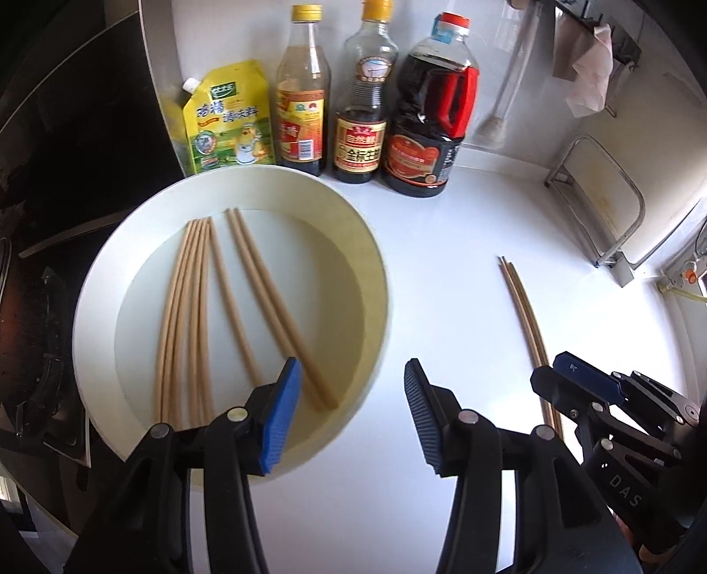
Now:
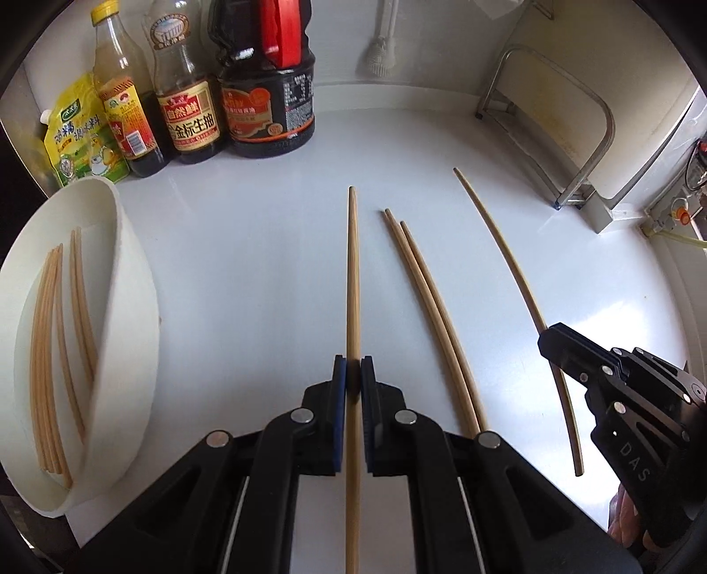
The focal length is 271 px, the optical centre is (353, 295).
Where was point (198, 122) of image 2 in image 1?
[370, 152]
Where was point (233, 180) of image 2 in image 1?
[392, 209]
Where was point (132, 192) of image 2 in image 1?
hidden
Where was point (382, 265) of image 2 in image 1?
[500, 293]
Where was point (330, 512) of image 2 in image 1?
hidden
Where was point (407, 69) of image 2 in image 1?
[507, 143]
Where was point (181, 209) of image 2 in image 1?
hidden
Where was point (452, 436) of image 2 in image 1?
on the gripper
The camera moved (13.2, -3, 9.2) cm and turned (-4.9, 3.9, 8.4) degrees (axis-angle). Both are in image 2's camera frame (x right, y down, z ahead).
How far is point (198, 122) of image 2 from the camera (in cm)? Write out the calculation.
Match in image 1: (370, 152)
Lens distortion: too large to triangulate
Depth by eye ≈ 20.3 cm
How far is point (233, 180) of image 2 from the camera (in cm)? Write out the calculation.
Match in image 1: (392, 209)
Lens distortion: too large to triangulate
Depth by eye ≈ 24.0 cm
